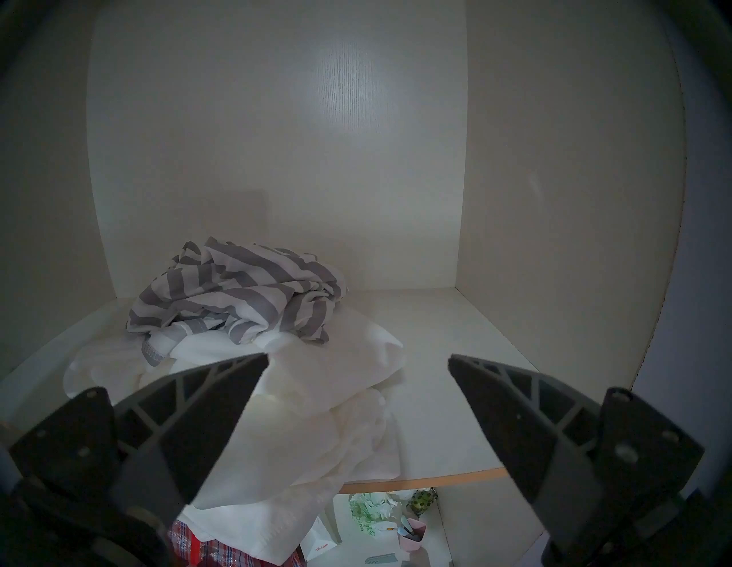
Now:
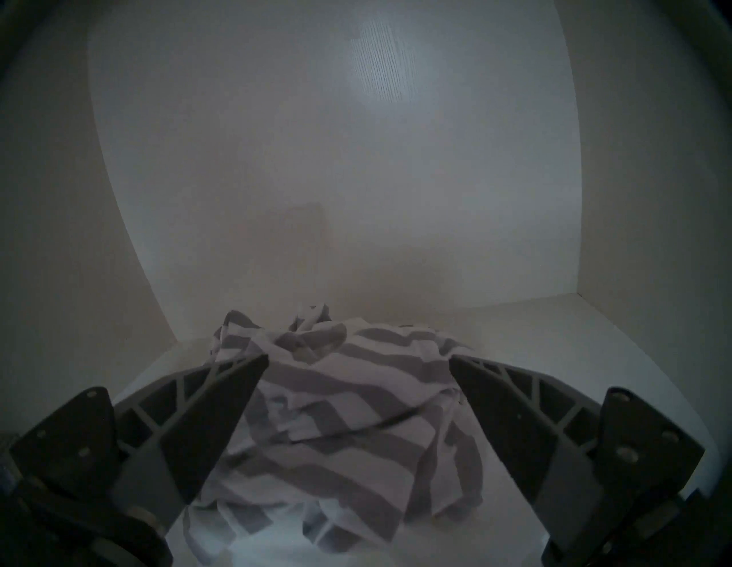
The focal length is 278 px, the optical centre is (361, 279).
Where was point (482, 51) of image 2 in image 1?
[400, 96]
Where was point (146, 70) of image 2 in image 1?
[140, 59]
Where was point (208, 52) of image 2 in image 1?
[195, 57]
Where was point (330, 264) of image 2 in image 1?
[265, 241]
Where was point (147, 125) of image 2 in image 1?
[131, 105]
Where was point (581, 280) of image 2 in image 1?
[459, 276]
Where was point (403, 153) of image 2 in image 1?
[333, 162]
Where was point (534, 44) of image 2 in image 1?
[441, 95]
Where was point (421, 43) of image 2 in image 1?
[356, 84]
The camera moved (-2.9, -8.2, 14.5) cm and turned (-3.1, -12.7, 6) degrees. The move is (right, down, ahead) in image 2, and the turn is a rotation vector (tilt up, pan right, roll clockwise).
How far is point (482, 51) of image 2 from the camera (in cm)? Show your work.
In image 1: (400, 96)
Lens distortion: too large to triangulate
Depth ≈ 38.1 cm
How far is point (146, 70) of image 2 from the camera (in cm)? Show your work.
In image 1: (140, 59)
Lens distortion: too large to triangulate
Depth ≈ 42.9 cm
